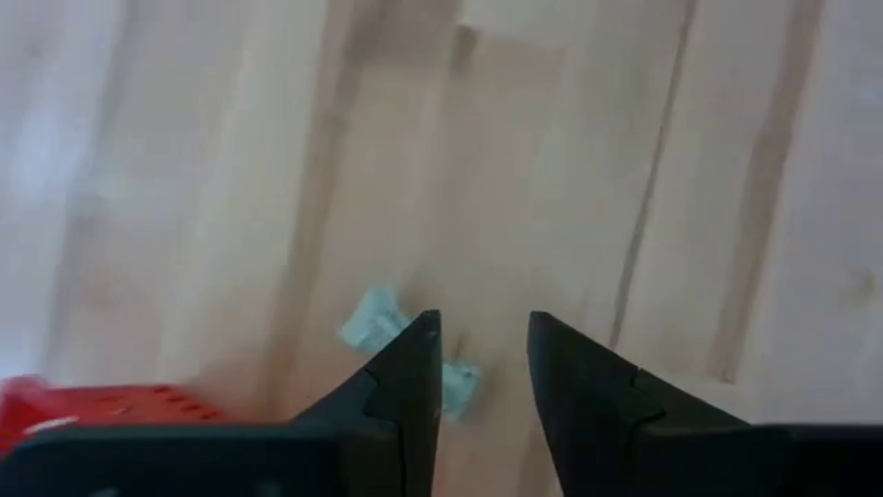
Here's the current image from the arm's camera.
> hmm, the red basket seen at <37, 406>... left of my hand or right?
Left
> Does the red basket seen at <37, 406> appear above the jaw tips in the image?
No
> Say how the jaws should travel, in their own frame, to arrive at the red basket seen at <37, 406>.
Left: 12.9 cm / down: 3.1 cm / forward: 0.9 cm
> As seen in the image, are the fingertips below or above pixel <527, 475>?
Above
